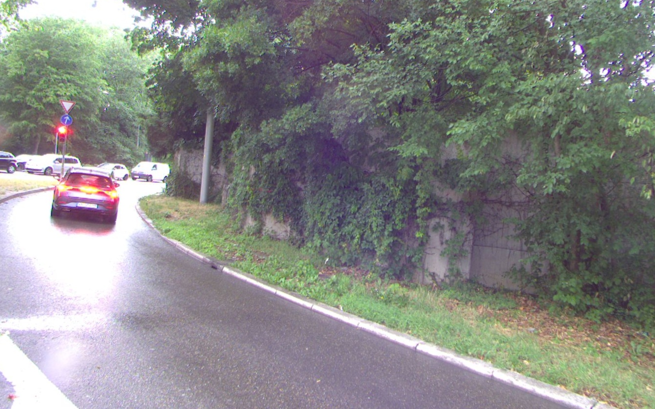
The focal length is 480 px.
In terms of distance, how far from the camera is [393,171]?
30.4ft

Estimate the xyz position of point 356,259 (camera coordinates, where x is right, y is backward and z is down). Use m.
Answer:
(0.61, -9.94, 1.08)

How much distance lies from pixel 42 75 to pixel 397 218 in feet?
189

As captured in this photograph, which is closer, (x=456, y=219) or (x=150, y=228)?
(x=456, y=219)

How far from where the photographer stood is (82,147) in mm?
64932

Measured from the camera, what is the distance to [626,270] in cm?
754

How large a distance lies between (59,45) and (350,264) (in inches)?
2317

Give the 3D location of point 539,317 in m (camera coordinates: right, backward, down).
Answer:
(3.22, -7.28, 1.65)

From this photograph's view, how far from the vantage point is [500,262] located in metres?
10.1

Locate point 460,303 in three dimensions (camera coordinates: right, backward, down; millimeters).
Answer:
(2186, -7939, 1574)

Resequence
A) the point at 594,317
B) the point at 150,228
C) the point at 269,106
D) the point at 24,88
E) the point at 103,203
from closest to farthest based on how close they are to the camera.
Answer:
1. the point at 594,317
2. the point at 269,106
3. the point at 103,203
4. the point at 150,228
5. the point at 24,88

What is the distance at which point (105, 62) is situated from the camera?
68788 millimetres

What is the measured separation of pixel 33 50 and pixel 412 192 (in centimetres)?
5824

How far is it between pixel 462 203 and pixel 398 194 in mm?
1550

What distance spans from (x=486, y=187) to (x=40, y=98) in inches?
2234

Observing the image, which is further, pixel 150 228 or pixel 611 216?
pixel 150 228

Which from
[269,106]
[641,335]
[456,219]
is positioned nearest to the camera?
[641,335]

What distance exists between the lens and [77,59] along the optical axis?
56043 millimetres

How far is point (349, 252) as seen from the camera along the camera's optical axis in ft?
33.1

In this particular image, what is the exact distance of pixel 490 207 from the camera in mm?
10059

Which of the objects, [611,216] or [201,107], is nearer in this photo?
[611,216]

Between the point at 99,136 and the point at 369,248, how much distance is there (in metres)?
63.4

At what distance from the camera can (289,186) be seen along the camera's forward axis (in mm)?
13427
